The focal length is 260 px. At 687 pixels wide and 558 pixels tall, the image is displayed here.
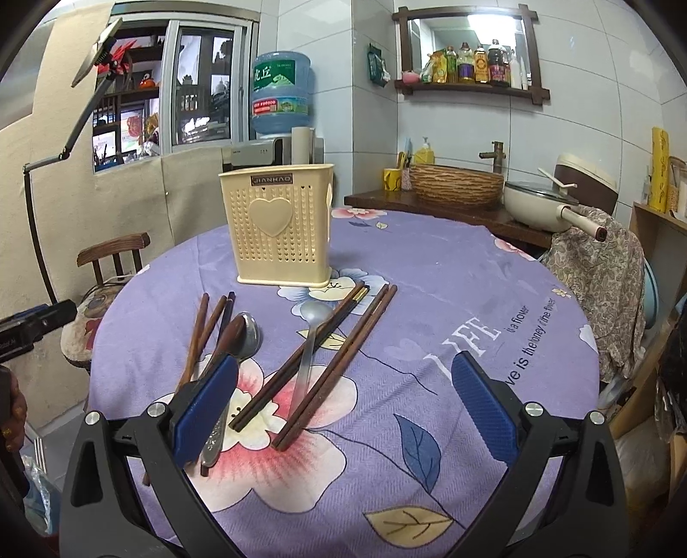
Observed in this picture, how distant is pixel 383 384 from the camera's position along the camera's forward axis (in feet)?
0.646

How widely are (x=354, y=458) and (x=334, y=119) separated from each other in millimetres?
1178

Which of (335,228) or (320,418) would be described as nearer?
(320,418)

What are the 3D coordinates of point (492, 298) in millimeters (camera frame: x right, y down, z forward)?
(197, 28, 309)

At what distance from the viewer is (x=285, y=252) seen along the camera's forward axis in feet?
1.101

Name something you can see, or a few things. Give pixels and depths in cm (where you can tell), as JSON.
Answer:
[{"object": "cream perforated utensil holder", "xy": [280, 227], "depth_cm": 31.8}, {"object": "metal spoon", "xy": [251, 340], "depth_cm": 24.0}, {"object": "purple floral tablecloth", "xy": [430, 301], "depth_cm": 30.9}, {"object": "pan", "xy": [541, 202], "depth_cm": 59.7}, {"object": "woven basket", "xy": [454, 184], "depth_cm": 79.5}, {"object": "cloth-draped chair", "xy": [601, 274]}]

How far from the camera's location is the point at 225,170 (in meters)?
1.083

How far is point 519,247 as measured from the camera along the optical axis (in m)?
0.715

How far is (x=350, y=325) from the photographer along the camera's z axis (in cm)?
27.7

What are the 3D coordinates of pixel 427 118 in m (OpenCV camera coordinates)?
(0.431, -0.805, 1.119)

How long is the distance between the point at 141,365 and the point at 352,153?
105.4 cm

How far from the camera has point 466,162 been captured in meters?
1.094

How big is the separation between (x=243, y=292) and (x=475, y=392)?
0.315m

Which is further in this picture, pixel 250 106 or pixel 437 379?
pixel 250 106

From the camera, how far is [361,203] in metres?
1.019

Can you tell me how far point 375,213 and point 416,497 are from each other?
2.245 feet

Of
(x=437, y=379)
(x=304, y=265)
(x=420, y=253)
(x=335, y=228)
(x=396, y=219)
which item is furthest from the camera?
(x=396, y=219)

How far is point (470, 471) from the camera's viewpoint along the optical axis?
120 millimetres
